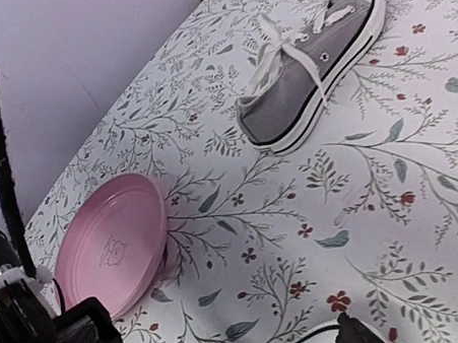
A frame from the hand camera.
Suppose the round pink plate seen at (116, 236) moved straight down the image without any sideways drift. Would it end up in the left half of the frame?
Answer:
yes
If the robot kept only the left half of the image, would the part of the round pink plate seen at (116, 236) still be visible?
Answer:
yes
